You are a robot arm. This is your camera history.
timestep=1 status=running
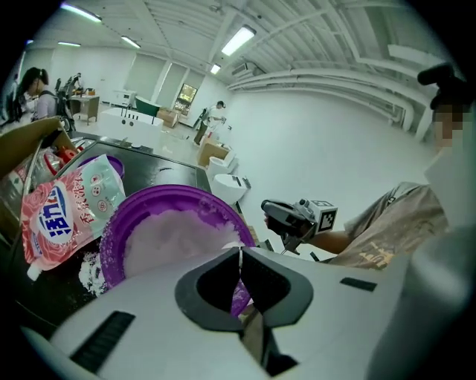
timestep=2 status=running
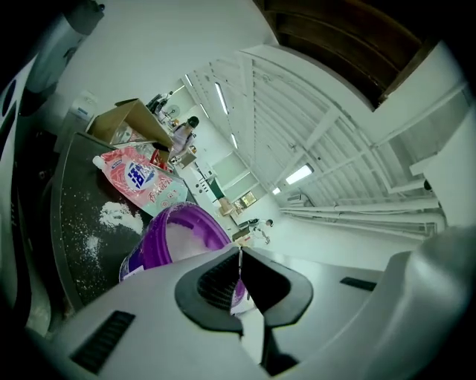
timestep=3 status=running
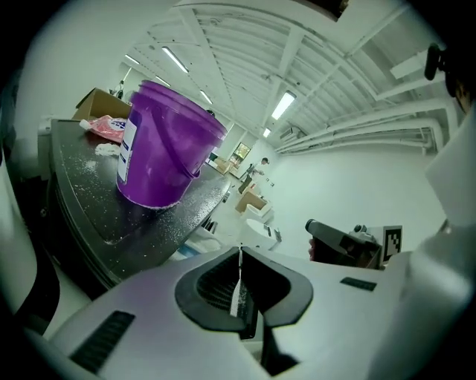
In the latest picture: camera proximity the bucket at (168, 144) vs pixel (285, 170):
the bucket at (168, 144)
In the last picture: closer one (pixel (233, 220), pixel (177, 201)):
pixel (177, 201)
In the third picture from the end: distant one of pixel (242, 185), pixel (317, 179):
pixel (242, 185)
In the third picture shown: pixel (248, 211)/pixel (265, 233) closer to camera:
pixel (265, 233)
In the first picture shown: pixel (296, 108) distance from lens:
1.56 metres
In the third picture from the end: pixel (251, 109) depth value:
2.70 metres
